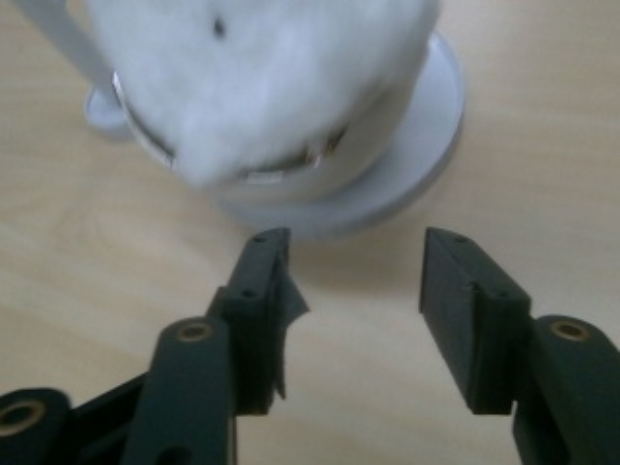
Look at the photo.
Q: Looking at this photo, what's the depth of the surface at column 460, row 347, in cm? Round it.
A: roughly 8 centimeters
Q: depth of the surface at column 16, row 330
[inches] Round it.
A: roughly 10 inches
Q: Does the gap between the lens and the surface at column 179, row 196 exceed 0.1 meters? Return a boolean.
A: true
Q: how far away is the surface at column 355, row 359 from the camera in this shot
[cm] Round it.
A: roughly 20 centimeters
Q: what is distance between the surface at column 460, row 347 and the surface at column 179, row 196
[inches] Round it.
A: roughly 9 inches
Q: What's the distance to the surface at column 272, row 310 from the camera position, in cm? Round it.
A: roughly 8 centimeters
